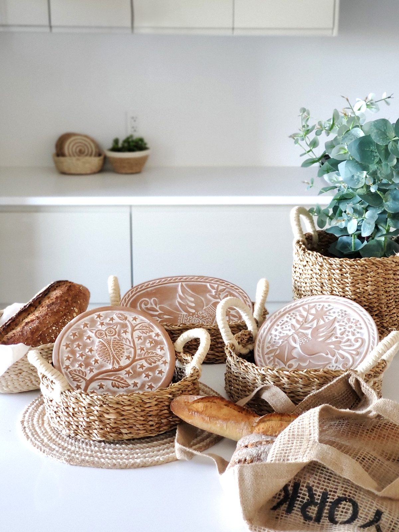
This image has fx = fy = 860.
1. Measure longest side of the oval seagrass basket at (x=120, y=405).
[a] 0.15 m [b] 0.24 m
b
2. What would a ruler say the round woven placemat at (x=103, y=449) is, lengthwise?
[a] 0.30 m [b] 0.05 m [c] 0.09 m [d] 0.17 m
a
3. Depth to the round woven placemat at (x=103, y=449), please.
[a] 0.68 m [b] 1.34 m
b
